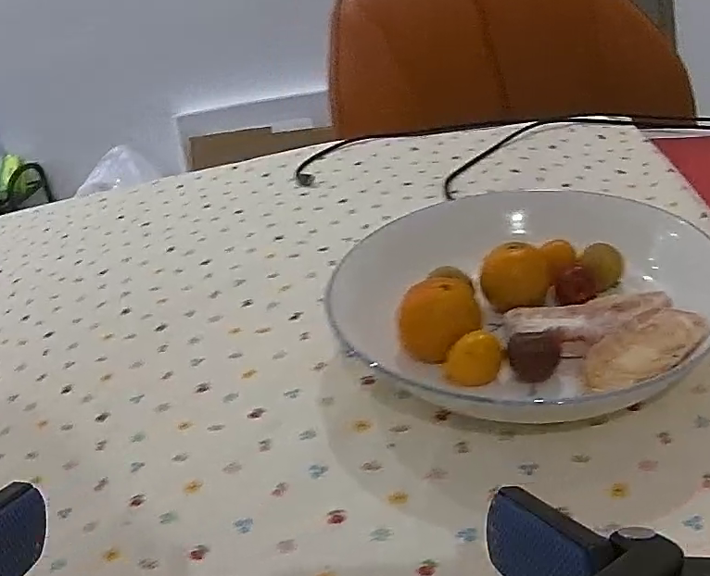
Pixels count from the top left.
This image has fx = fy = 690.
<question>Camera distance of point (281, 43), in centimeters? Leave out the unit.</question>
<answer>180.2</answer>
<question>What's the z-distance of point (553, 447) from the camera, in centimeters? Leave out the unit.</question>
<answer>28.1</answer>
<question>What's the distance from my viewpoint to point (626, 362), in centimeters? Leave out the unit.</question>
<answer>28.2</answer>
